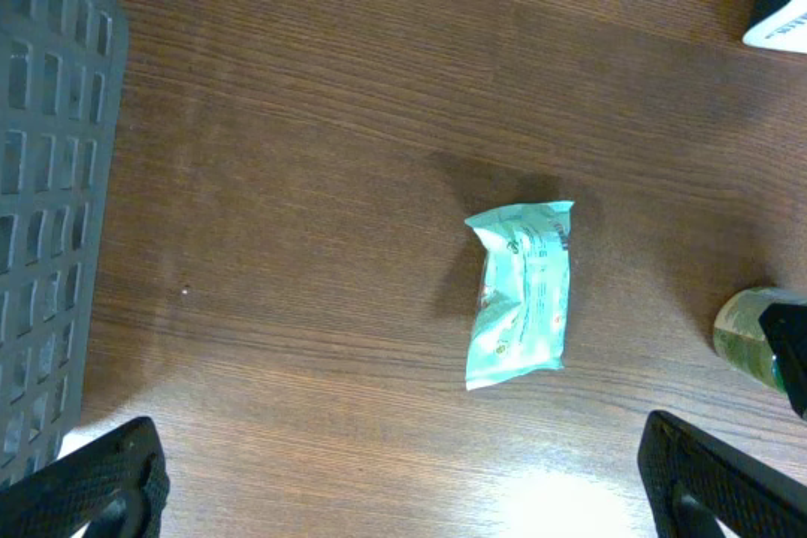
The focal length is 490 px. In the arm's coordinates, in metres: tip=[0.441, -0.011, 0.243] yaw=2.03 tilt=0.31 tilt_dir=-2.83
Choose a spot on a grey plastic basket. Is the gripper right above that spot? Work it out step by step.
Grey plastic basket: at (23, 54)
Where the gripper would land: (386, 264)
Offset right in the picture ≈ -0.165 m
Offset up in the picture ≈ 0.108 m
Picture right, in the arm's axes = (cos(yaw), sin(yaw)) = (cos(2.03), sin(2.03)) = (-0.443, 0.896)
Picture up, in the arm's axes = (-sin(yaw), cos(yaw)) = (-0.896, -0.443)
Move = offset right × picture right + offset up × picture up = -0.165 × (-0.443, 0.896) + 0.108 × (-0.896, -0.443) = (-0.024, -0.196) m
Goal = tip + move = (0.441, -0.011) + (-0.024, -0.196) = (0.417, -0.207) m
Length of the move = √((-0.024)² + (-0.196)²) = 0.197 m
Lined up (within 0.02 m)? 0.197 ≥ 0.02, so no
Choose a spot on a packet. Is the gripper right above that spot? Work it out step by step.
Packet: at (520, 230)
Where the gripper would land: (386, 264)
Offset right in the picture ≈ 0.081 m
Offset up in the picture ≈ 0.028 m
Picture right, in the arm's axes = (cos(yaw), sin(yaw)) = (cos(2.03), sin(2.03)) = (-0.443, 0.896)
Picture up, in the arm's axes = (-sin(yaw), cos(yaw)) = (-0.896, -0.443)
Move = offset right × picture right + offset up × picture up = 0.081 × (-0.443, 0.896) + 0.028 × (-0.896, -0.443) = (-0.061, 0.060) m
Goal = tip + move = (0.441, -0.011) + (-0.061, 0.060) = (0.380, 0.049) m
Length of the move = √((-0.061)² + 0.060²) = 0.086 m
Lined up (within 0.02 m)? 0.086 ≥ 0.02, so no
